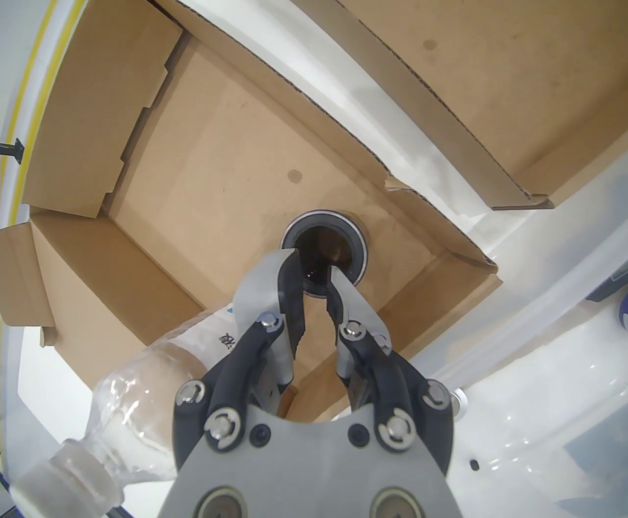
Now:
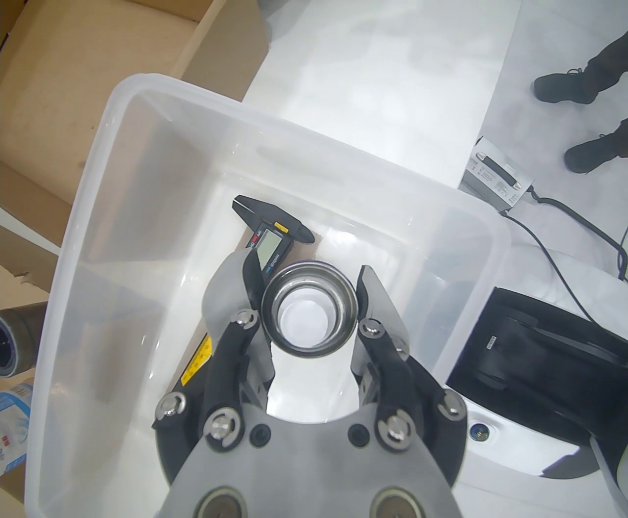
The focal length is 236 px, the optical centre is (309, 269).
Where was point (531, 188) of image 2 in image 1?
out of view
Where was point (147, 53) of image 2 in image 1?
out of view
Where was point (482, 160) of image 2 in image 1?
out of view
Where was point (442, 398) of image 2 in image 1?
on the gripper
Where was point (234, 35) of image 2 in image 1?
out of view
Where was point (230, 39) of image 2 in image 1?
out of view
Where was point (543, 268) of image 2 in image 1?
out of view
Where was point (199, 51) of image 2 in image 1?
out of view
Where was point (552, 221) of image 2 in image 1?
out of view
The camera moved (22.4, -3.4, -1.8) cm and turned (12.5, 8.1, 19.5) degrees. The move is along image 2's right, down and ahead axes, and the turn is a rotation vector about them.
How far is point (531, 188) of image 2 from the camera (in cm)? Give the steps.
In image 1: out of view, so can't triangulate
Depth by eye ≈ 80.5 cm
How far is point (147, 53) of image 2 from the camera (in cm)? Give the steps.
In image 1: out of view, so can't triangulate
Depth by eye ≈ 19.7 cm
